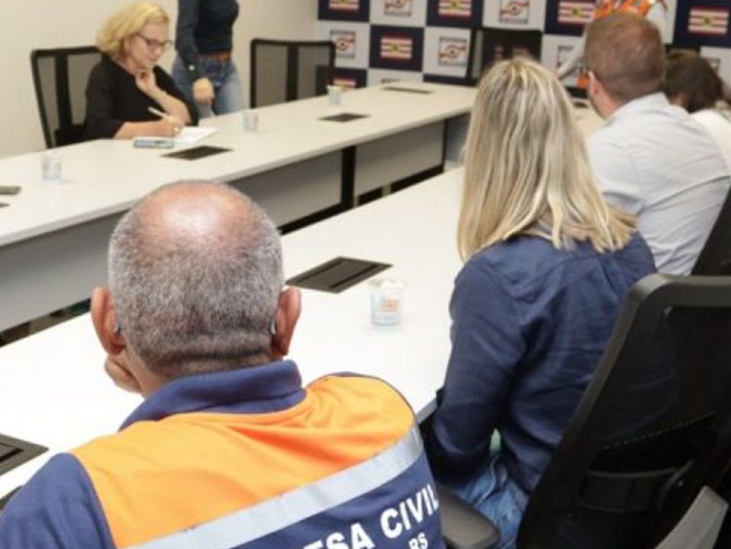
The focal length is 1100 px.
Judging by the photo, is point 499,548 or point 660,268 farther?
point 660,268

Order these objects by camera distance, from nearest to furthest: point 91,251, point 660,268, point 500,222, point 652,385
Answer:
point 652,385 → point 500,222 → point 660,268 → point 91,251

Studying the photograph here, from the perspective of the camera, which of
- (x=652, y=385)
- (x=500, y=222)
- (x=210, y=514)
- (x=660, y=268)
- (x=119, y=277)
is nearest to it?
(x=210, y=514)

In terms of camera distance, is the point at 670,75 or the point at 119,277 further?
the point at 670,75

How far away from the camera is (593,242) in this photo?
1.76m

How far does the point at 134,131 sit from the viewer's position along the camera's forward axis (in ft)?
13.9

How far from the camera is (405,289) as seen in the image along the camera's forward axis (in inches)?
97.5

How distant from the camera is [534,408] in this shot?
1.70m

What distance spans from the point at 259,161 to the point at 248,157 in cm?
9

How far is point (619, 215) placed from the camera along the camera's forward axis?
1.93 m

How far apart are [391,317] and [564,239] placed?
1.92ft

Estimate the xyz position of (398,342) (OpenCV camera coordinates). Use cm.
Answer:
(7, 13, 217)

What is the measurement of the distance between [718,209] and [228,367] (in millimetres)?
1974

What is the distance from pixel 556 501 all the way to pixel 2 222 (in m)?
1.89

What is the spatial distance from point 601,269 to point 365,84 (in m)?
6.34

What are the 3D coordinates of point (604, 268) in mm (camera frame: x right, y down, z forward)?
(371, -9, 1743)

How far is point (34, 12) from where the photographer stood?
5.60 meters

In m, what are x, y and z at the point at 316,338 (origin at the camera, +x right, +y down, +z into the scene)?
(-0.10, 0.13, 2.17)

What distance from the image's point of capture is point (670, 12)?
6821mm

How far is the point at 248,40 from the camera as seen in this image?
7.22 meters

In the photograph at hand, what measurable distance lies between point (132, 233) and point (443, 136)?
4.76 meters

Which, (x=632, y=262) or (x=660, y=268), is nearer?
(x=632, y=262)

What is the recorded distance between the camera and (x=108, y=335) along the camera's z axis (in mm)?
1057
